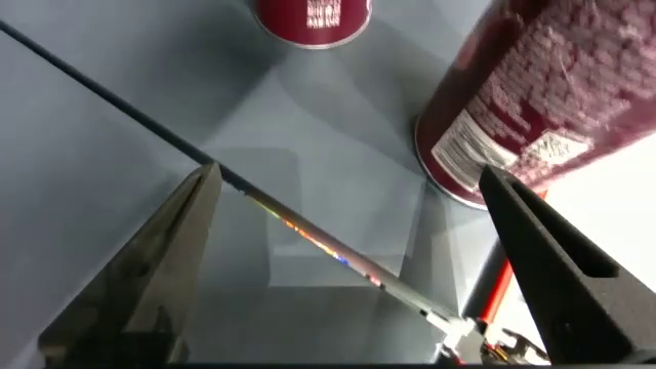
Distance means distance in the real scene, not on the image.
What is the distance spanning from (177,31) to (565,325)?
21.1 centimetres

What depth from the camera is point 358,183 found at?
0.157 metres

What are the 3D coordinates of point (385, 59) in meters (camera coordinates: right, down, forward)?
(0.032, -0.071, 0.184)

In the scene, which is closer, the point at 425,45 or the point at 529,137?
the point at 529,137

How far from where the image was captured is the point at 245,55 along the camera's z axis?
0.181 meters

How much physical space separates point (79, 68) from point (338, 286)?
0.171 metres

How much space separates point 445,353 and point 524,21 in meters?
0.117

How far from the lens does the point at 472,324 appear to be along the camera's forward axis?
0.138 meters

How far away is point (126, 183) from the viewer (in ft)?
0.504

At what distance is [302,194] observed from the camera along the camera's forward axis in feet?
0.508

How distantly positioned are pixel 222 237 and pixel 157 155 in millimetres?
52

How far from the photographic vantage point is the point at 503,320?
14.0cm

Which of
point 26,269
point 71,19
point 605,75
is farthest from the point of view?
point 71,19

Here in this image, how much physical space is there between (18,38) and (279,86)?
0.468 ft

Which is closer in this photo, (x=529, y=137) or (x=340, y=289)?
(x=529, y=137)

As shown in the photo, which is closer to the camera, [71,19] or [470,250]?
[470,250]

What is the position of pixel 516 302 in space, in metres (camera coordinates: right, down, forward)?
(0.080, 0.047, 0.143)

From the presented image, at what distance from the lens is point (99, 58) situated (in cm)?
17.7

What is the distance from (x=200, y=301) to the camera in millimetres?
137

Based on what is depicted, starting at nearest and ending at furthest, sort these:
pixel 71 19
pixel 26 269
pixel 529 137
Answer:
pixel 529 137
pixel 26 269
pixel 71 19

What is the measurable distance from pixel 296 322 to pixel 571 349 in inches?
3.56

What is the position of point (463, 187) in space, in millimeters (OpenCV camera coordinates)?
(58, -2, 143)

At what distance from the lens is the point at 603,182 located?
0.550ft
